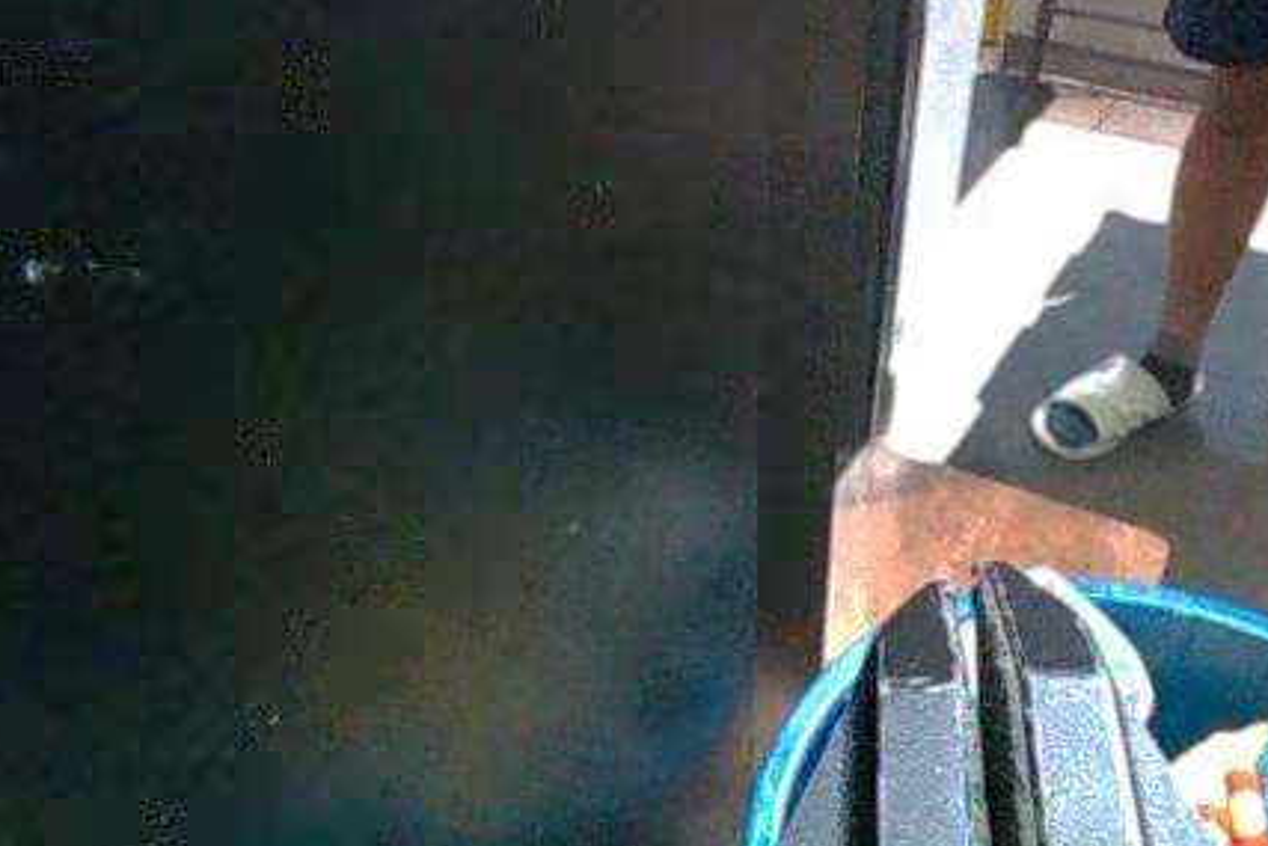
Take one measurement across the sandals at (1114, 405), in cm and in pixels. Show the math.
Actual size ≈ 10.1 cm
Endpoints: (1093, 369), (1133, 435)
Size in pixels = √((1133 − 1093)² + (435 − 369)²) = 77 px
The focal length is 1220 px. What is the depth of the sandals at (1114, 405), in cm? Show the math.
Depth = focal length × actual size ÷ size in pixels = 1220 × 10.1 ÷ 77 = 160.0 cm
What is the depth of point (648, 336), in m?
0.327
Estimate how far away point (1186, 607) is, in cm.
56.5
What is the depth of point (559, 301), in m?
0.276
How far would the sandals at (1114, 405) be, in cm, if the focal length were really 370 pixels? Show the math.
Depth = focal length × actual size ÷ size in pixels = 370 × 10.1 ÷ 77 = 48.5 cm
